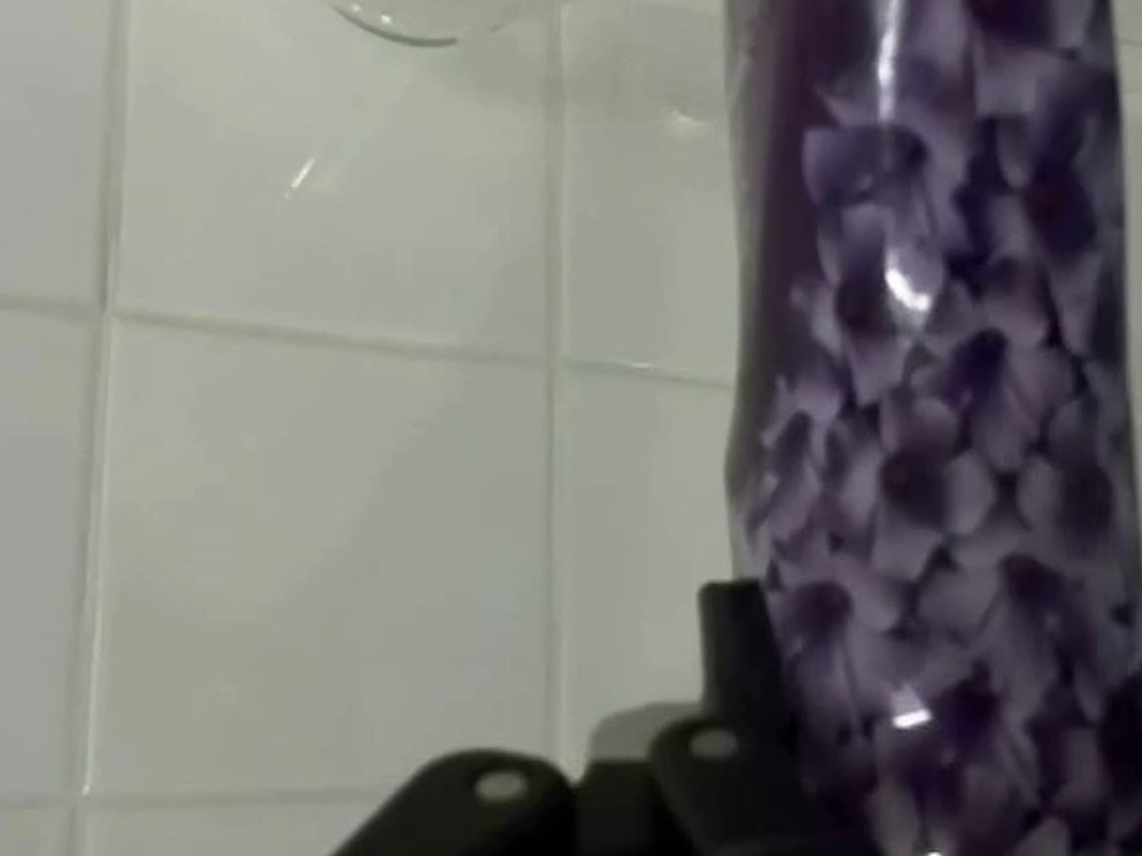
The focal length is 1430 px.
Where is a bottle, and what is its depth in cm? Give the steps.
Pixel: (934, 436)
Endpoints: (740, 392), (1123, 369)
Apparent size = √((1123 − 740)² + (392 − 369)²) = 384 px
True size ≈ 3.9 cm
Distance from the camera = focal length × true size ÷ apparent size = 1430 × 3.9 ÷ 384 = 14.5 cm
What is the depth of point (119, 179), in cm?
33.2
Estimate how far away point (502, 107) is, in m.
0.376
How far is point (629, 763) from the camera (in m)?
0.132
